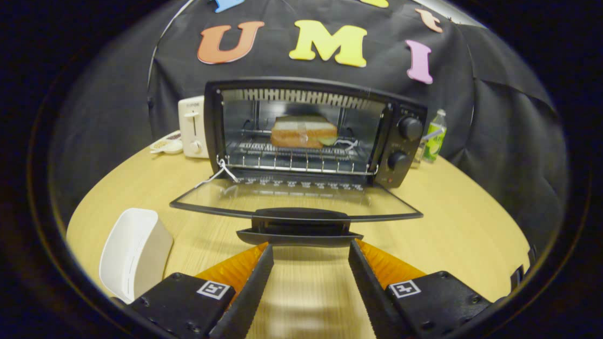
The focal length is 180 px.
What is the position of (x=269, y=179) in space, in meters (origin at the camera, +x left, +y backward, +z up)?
(0.050, -0.270, -0.017)

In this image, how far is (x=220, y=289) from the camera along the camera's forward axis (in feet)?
0.195

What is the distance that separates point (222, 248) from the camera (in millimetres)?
167

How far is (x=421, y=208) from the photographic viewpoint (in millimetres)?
254

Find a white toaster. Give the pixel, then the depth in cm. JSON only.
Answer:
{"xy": [192, 127], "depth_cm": 32.0}

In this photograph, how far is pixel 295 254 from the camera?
0.563 feet

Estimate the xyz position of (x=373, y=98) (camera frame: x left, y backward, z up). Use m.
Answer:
(-0.094, -0.205, 0.110)

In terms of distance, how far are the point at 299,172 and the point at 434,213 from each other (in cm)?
25.7

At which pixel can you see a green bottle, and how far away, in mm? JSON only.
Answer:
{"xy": [436, 141], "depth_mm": 418}

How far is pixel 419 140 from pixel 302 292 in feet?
0.936

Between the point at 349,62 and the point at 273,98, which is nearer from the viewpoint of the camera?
the point at 273,98

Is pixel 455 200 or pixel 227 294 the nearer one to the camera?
pixel 227 294

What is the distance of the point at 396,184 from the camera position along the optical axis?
0.282 metres

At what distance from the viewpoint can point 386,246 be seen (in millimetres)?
185

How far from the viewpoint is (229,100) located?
0.731ft

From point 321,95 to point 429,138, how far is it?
41.1 cm

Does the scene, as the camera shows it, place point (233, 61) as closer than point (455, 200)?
No

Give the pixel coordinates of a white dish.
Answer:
(134, 252)

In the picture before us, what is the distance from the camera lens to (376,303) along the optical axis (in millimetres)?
57

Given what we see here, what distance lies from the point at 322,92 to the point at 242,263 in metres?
0.223

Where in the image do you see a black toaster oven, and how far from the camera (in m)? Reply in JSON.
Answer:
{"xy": [398, 141], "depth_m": 0.236}
